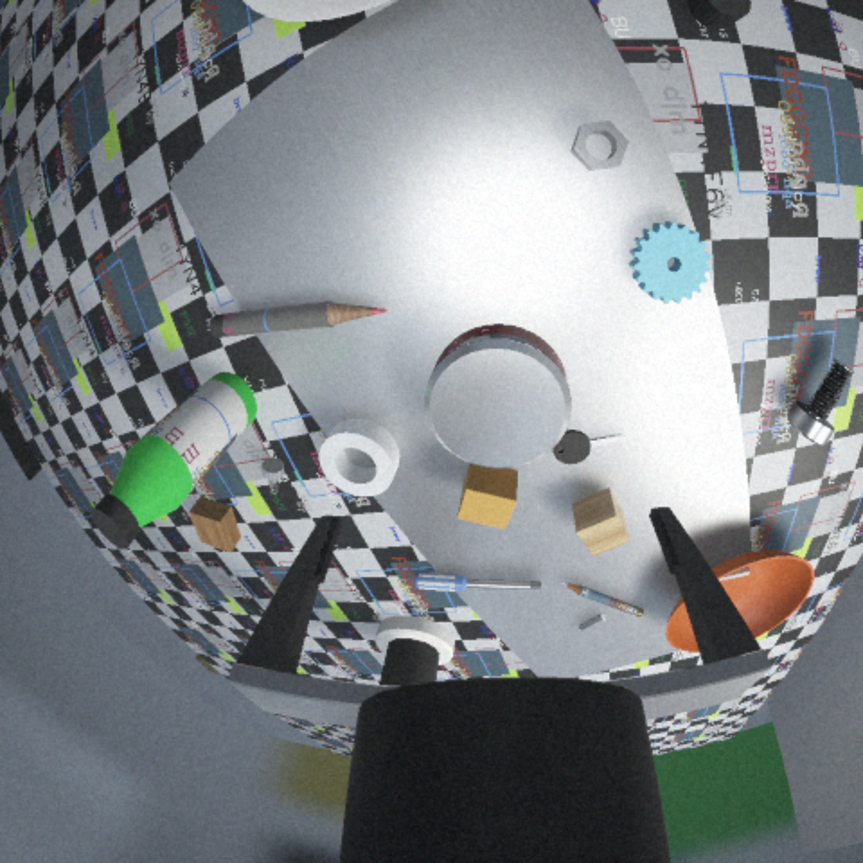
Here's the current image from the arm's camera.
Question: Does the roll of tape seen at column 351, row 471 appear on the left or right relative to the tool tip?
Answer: Left

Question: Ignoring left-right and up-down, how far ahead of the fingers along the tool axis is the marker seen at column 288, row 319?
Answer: 13.3 cm

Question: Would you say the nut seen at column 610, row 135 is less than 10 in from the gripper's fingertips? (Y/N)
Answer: Y

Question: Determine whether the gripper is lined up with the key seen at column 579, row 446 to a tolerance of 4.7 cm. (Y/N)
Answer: N

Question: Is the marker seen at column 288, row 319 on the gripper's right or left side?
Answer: Left

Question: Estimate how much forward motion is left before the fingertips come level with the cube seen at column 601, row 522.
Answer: 10.0 cm

